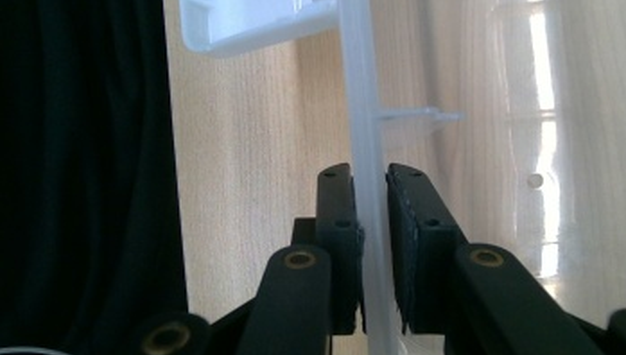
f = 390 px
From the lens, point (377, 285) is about 0.071m away.
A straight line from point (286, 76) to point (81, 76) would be 0.089m long.
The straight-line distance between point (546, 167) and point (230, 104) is 0.140m.
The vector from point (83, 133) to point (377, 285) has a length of 0.158m.
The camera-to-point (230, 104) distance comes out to 0.176m.
